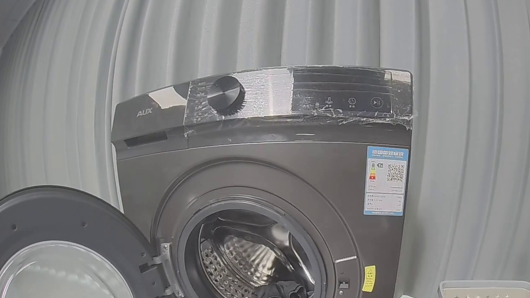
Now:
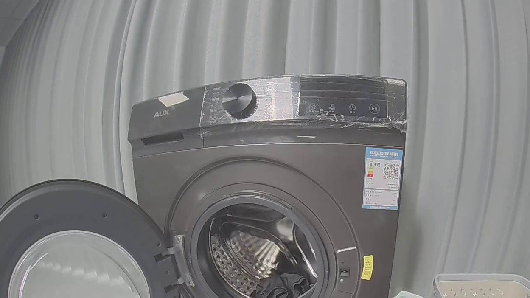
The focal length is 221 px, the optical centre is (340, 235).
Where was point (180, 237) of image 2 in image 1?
[167, 245]
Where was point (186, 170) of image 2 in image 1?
[171, 173]
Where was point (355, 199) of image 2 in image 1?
[355, 204]
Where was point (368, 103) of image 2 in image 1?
[369, 97]
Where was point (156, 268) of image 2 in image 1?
[141, 279]
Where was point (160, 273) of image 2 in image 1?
[146, 284]
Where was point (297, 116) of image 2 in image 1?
[290, 111]
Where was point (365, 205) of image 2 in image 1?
[367, 210]
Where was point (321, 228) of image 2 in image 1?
[317, 236]
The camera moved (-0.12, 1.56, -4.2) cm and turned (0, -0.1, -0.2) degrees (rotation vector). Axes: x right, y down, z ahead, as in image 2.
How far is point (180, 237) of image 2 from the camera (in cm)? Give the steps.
In image 1: (167, 245)
Lens distortion: too large to triangulate
Depth by eye ≈ 45.0 cm
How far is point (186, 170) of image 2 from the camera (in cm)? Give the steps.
In image 1: (171, 173)
Lens distortion: too large to triangulate
Depth by eye ≈ 39.1 cm
